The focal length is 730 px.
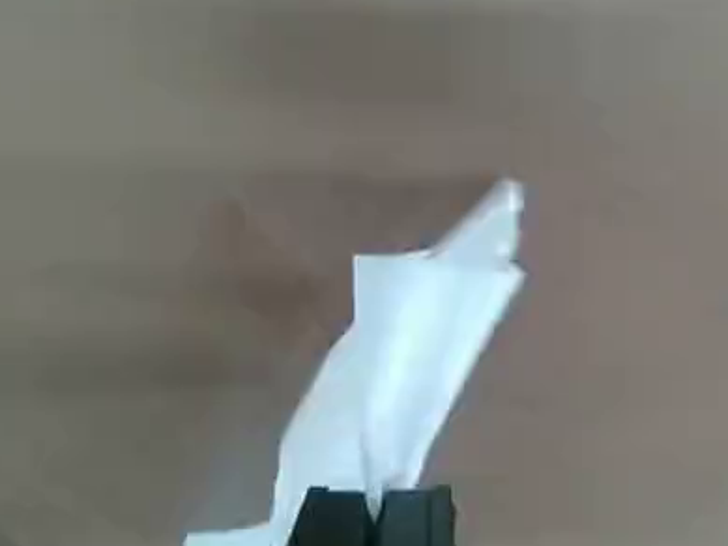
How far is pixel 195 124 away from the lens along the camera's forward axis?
27.2 cm

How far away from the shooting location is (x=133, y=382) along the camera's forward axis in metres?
0.323

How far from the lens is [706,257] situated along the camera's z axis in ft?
0.967

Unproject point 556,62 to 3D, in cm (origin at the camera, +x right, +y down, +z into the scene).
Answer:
(7.0, -7.7, 26.1)

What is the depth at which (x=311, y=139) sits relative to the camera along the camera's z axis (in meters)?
0.274

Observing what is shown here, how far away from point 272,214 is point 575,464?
190 mm

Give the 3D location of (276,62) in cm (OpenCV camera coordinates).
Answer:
(-3.1, -7.4, 26.2)

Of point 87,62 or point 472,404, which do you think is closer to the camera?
point 87,62

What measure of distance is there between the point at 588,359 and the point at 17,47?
0.255 metres

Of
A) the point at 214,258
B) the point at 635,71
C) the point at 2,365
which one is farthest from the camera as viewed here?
the point at 2,365

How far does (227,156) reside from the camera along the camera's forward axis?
10.91 inches

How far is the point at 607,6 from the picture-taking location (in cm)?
25.2

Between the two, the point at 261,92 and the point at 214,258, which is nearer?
the point at 261,92

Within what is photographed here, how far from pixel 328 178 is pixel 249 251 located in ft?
0.145

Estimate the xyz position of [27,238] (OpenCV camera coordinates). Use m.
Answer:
(-0.130, -0.013, 0.292)

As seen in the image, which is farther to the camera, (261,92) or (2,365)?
(2,365)

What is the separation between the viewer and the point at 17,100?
0.269 metres

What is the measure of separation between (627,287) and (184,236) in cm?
18.4

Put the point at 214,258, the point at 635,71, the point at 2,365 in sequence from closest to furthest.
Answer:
the point at 635,71
the point at 214,258
the point at 2,365

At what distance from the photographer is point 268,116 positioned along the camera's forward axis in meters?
0.270

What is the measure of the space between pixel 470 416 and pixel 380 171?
125mm

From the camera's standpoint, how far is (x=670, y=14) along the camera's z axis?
0.828 feet

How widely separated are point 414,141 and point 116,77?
108mm
